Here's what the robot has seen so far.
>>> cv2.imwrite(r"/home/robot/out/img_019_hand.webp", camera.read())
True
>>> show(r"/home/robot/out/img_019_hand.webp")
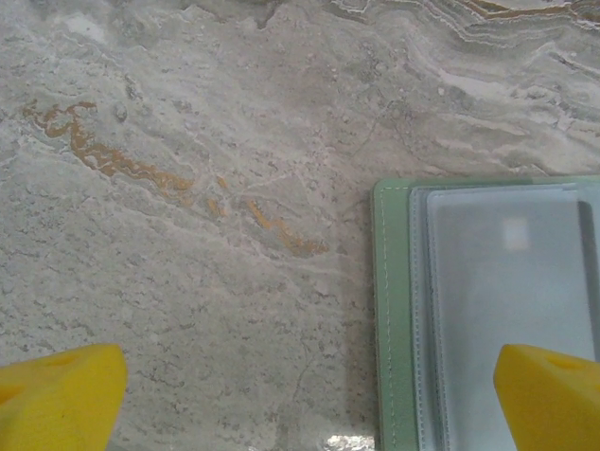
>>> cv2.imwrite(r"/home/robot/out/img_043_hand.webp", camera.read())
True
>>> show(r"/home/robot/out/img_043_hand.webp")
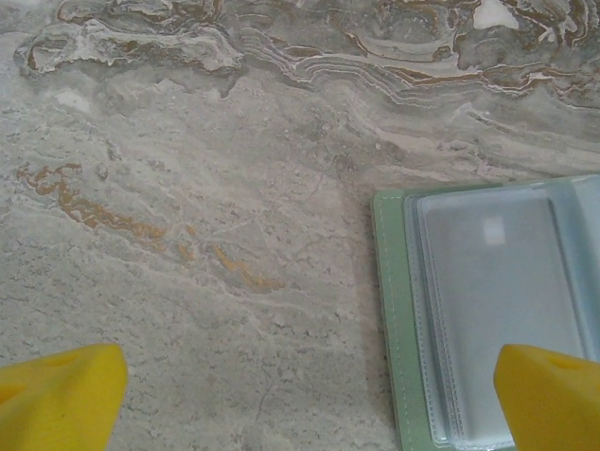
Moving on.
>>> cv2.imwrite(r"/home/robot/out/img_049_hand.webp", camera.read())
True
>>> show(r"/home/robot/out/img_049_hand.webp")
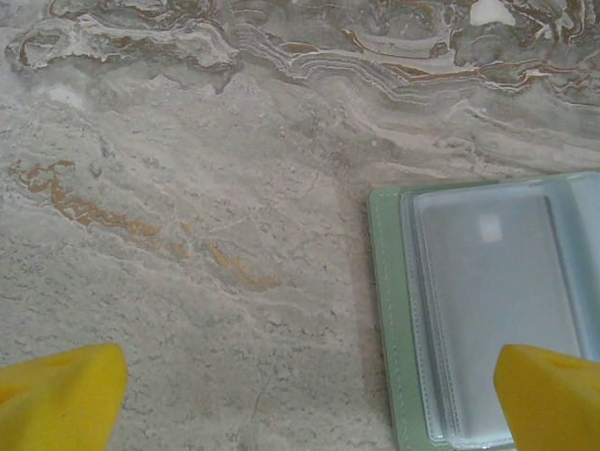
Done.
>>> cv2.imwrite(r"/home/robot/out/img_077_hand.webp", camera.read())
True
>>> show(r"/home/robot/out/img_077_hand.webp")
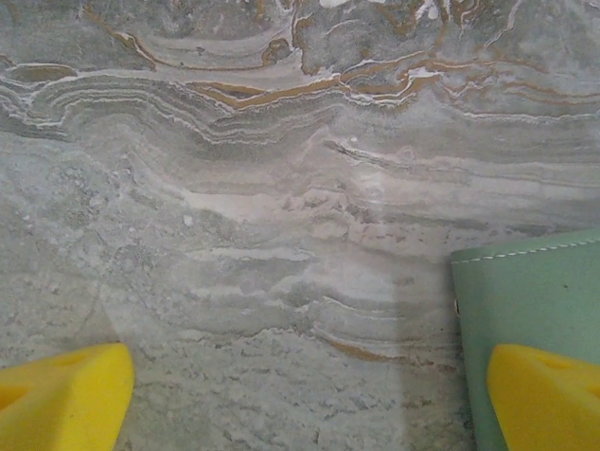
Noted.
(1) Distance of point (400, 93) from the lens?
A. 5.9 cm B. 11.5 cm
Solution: B. 11.5 cm
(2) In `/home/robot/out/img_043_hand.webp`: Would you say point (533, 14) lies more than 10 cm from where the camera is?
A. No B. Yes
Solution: B. Yes
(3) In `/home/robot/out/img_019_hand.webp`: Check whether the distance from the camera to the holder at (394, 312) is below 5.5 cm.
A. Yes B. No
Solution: B. No
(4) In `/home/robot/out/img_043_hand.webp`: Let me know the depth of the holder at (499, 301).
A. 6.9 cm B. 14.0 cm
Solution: B. 14.0 cm
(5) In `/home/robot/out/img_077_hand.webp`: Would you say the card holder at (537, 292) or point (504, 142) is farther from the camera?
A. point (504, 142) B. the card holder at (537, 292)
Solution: A. point (504, 142)
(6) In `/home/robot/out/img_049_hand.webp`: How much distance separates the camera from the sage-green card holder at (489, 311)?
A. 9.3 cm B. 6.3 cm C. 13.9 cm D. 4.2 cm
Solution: C. 13.9 cm
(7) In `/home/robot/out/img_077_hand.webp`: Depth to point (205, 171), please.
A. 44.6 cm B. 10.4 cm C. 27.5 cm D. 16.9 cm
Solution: B. 10.4 cm
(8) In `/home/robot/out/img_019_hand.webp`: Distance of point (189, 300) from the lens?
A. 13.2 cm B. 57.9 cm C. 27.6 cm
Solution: A. 13.2 cm
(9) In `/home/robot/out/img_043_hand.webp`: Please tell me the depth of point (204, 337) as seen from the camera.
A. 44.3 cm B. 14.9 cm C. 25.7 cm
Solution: B. 14.9 cm
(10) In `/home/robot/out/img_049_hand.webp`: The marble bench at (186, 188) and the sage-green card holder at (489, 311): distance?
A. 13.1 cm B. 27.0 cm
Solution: A. 13.1 cm
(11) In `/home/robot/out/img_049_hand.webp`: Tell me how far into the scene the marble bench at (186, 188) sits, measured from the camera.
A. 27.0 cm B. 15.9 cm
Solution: B. 15.9 cm
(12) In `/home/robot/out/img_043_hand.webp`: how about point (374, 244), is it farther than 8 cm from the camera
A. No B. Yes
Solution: B. Yes
